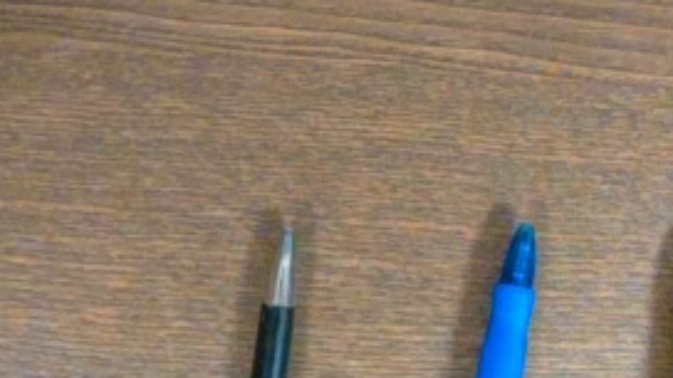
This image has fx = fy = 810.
- What is the distance between the surface at (x=184, y=292) and the surface at (x=238, y=114), measured point to point?
- About 0.051 m
- Tell me the distance from the viewpoint to the surface at (x=367, y=352).
- About 0.221 m
- Camera-to-surface at (x=505, y=263) range?
- About 0.217 m
- What's the range from the camera to the surface at (x=154, y=6)?
- About 0.226 m
- How long would a straight line from the surface at (x=505, y=263) to the surface at (x=367, y=352) be?
- About 0.045 m
